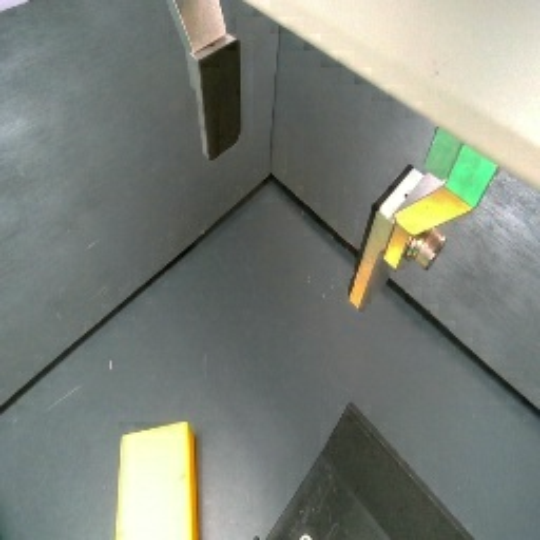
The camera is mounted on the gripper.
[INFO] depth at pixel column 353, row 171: 358 mm
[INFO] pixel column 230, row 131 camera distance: 178 mm
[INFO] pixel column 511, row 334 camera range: 286 mm
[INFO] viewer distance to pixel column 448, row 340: 316 mm
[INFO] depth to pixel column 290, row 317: 328 mm
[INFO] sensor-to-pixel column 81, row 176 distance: 302 mm
